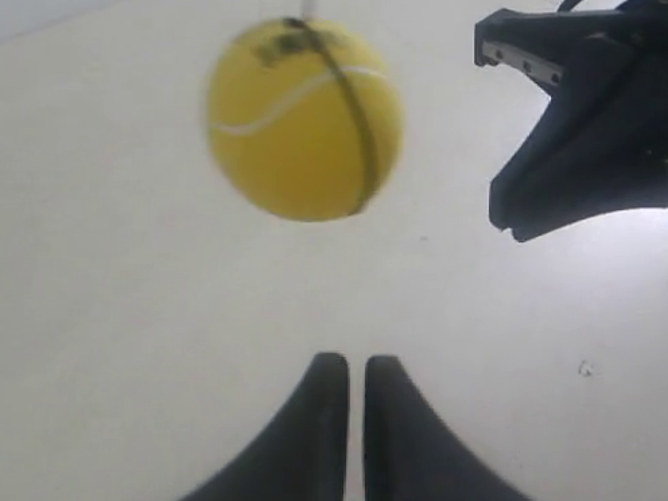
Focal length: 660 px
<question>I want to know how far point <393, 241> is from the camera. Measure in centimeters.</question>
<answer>42.3 centimeters</answer>
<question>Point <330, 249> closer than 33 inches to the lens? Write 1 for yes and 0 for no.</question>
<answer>1</answer>
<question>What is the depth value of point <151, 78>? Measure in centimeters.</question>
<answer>53.8 centimeters</answer>
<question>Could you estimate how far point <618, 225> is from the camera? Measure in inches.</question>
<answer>18.1 inches</answer>
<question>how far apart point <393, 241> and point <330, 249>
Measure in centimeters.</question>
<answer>4.2 centimeters</answer>
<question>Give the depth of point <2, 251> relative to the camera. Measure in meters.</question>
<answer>0.383 meters</answer>
